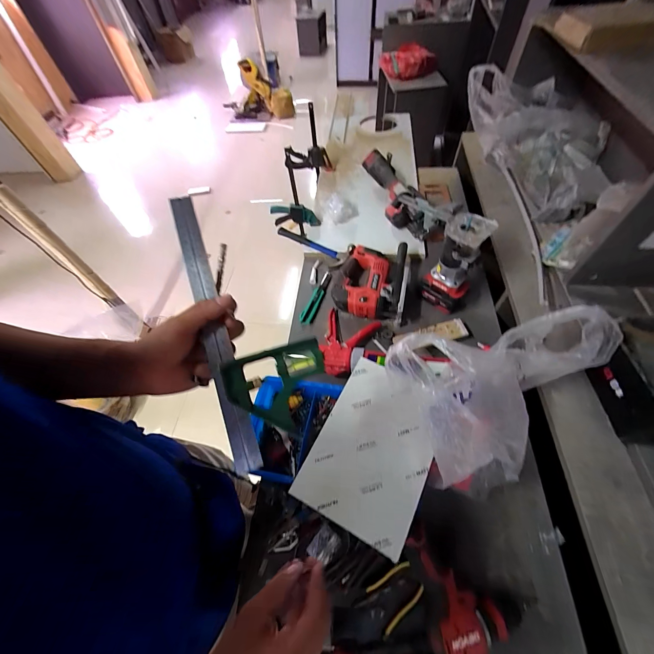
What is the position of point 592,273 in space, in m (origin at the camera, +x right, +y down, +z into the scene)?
(0.604, -0.122, 0.667)

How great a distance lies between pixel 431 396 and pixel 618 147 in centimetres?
100.7

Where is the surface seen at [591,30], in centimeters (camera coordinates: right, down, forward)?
(57.5, -64.3, 63.5)

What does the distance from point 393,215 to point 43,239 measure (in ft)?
4.328

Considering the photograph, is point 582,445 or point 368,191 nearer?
point 582,445

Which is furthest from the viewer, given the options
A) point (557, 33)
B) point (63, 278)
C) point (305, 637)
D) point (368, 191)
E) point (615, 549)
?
point (63, 278)

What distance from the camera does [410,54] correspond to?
6.652 ft

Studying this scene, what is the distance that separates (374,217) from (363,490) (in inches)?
32.28

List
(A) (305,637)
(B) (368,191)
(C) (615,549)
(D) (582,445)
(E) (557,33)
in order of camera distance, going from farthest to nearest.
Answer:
1. (B) (368,191)
2. (E) (557,33)
3. (D) (582,445)
4. (C) (615,549)
5. (A) (305,637)

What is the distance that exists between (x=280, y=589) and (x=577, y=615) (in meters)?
0.523

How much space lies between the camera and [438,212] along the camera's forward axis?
2.206 feet

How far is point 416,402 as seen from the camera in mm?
573

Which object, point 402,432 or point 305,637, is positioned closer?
point 305,637

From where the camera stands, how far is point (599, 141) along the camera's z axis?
2.910ft

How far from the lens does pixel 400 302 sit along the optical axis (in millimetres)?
752

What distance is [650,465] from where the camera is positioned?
1.571 feet

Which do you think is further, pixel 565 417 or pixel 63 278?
pixel 63 278

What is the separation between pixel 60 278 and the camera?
1.240 meters

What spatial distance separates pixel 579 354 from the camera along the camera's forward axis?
52.8 centimetres

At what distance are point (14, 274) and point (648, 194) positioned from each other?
6.309 feet

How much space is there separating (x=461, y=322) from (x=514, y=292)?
0.502 feet

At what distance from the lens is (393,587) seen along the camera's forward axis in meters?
0.502

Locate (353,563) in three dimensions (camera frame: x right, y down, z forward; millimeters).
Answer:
(48, 428, 529)
